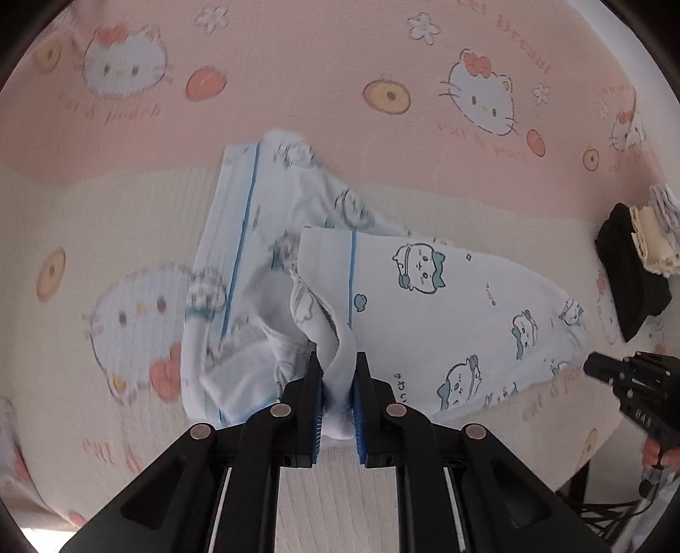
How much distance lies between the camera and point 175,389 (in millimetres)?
144

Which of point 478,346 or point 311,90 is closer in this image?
point 478,346

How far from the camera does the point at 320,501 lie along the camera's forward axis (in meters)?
0.133

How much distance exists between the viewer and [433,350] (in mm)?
154

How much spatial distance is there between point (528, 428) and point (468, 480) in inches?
7.87

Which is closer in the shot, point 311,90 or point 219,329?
point 219,329

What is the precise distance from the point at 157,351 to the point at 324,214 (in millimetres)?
164

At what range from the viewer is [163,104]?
0.223 meters

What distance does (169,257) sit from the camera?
0.175 m

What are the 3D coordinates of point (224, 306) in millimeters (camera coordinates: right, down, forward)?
(-74, 12, 159)

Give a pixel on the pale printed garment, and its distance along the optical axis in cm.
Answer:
(446, 306), 15.6 cm

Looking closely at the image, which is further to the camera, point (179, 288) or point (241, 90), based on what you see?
point (241, 90)

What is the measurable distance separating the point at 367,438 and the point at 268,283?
124 mm

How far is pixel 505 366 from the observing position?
16.5 cm

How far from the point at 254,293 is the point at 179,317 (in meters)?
0.061

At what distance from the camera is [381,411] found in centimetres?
7.8

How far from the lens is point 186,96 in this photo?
0.751 feet

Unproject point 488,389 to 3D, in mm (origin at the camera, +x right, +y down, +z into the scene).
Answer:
(114, 76, 164)

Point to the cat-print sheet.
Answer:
(340, 64)
